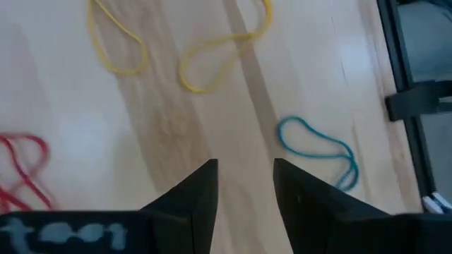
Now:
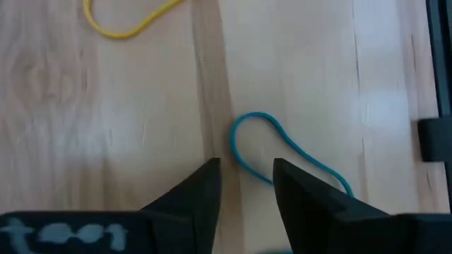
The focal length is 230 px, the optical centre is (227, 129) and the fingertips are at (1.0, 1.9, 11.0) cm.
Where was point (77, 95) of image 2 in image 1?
[189, 131]
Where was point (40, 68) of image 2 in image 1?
[166, 119]
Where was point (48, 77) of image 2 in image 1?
[171, 124]
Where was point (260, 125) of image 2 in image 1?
[294, 124]
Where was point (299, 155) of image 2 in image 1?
[318, 136]
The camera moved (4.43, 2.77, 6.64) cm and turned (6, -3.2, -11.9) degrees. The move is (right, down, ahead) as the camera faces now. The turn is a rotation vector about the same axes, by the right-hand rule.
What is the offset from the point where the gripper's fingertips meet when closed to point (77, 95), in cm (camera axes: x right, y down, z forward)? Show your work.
Same point in image 1: (189, 131)
Lens distortion: small
With the camera's turn undone = (189, 131) rotated by (-6, 3.2, 11.9) degrees = (200, 148)
Disparity in x = 200 − 77 = 123 px
Pixels from centre = 200 − 227 = -27 px
Depth = (focal length × move right − pixels from centre × move ahead) ÷ disparity = (230 × 4.43 − (-27) × 6.64) ÷ 123 = (1018.9 − (-179.28)) ÷ 123 = 1198.18 ÷ 123 = 9.7 cm
Right of the camera = (x − centre x) × depth ÷ focal length = (77 − 227) × 9.7 ÷ 230 = -6.3 cm
Down from the camera = (y − centre y) × depth ÷ focal length = (95 − 129) × 9.7 ÷ 230 = -1.4 cm
Offset = (right, down, depth) − fingertips = (-6.3, -1.4, 9.7) − (1.0, 1.9, 11.0) = (-7.3, -3.3, -1.3) cm
Between the fingers? no
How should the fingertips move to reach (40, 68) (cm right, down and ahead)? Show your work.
Same point in image 1: (166, 119)
Lens distortion: small
With the camera's turn undone = (166, 119) rotated by (-6, 3.2, 11.9) degrees = (180, 132)
Disparity in x = 180 − 40 = 140 px
Pixels from centre = 180 − 227 = -47 px
Depth = (focal length × move right − pixels from centre × move ahead) ÷ disparity = (230 × 4.43 − (-47) × 6.64) ÷ 140 = (1018.9 − (-312.08)) ÷ 140 = 1330.98 ÷ 140 = 9.5 cm
Right of the camera = (x − centre x) × depth ÷ focal length = (40 − 227) × 9.5 ÷ 230 = -7.7 cm
Down from the camera = (y − centre y) × depth ÷ focal length = (68 − 129) × 9.5 ÷ 230 = -2.5 cm
Offset = (right, down, depth) − fingertips = (-7.7, -2.5, 9.5) − (1.0, 1.9, 11.0) = (-8.7, -4.4, -1.5) cm
Between the fingers? no
